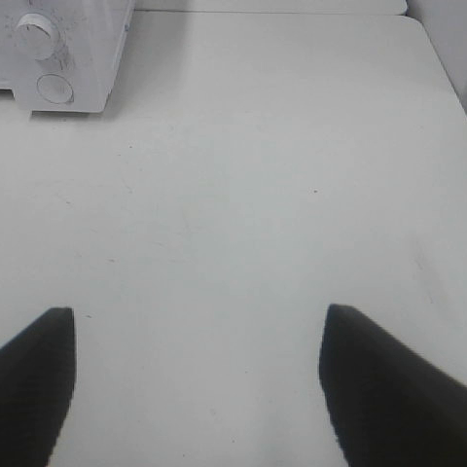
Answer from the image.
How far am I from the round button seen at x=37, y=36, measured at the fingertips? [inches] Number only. 15.6
